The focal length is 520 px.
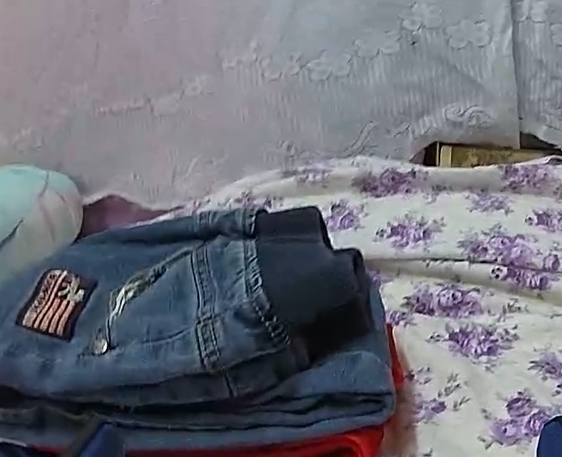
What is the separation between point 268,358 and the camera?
23.9 centimetres

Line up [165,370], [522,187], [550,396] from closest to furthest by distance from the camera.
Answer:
[165,370]
[550,396]
[522,187]

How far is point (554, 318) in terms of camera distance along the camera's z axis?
0.358m

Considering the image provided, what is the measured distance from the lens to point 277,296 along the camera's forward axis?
23.8 centimetres

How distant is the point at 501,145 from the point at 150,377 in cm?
50.8

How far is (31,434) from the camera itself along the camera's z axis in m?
0.243

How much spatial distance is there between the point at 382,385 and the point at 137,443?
12.6cm

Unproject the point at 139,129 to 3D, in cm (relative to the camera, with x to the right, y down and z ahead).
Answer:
(-19.2, -13.4, 66.9)

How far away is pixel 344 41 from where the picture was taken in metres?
0.576

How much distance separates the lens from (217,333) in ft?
0.755

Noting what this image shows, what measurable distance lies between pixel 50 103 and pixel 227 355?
59.0cm

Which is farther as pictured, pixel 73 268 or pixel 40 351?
pixel 73 268

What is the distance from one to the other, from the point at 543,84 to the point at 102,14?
1.893 feet

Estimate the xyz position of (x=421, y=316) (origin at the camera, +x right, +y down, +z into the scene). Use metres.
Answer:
(0.113, 0.070, 0.401)

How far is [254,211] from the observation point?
1.059ft

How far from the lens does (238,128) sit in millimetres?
635

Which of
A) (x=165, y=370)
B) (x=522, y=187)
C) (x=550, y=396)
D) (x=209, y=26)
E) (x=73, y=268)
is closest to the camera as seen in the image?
(x=165, y=370)

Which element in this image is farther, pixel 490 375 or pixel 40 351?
pixel 490 375

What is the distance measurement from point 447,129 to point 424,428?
40.4 centimetres

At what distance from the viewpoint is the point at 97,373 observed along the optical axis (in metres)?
0.231

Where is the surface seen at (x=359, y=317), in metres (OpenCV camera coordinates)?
(0.040, 0.045, 0.255)

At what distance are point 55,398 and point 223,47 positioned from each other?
0.498 metres

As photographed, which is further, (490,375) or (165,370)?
(490,375)
